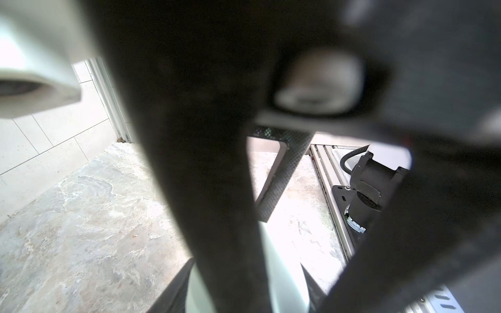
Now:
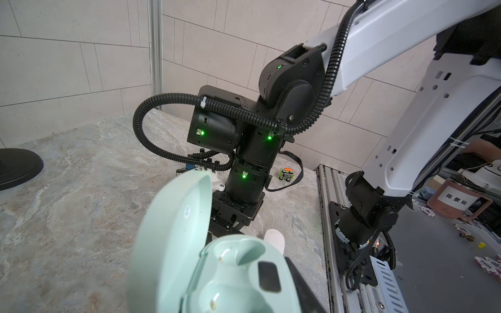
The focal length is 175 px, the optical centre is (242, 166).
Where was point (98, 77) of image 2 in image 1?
[41, 134]
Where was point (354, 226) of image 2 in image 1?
[367, 213]
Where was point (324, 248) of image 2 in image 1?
[341, 245]
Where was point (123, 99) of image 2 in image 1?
[81, 146]
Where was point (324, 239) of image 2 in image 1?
[337, 233]
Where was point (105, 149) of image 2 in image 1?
[71, 215]
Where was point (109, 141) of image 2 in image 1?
[74, 203]
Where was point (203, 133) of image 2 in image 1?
moved
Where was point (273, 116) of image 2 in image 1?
moved
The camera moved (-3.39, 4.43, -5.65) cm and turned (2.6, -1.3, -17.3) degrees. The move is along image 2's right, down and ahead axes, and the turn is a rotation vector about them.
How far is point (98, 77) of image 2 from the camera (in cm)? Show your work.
In image 1: (41, 134)
Lens distortion: small, but non-square pixels can throw off triangulation
Estimated depth ≈ 53.0 cm
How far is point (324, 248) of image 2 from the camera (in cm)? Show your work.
In image 1: (341, 245)
Lens distortion: small, but non-square pixels can throw off triangulation
Estimated depth ≈ 38.4 cm
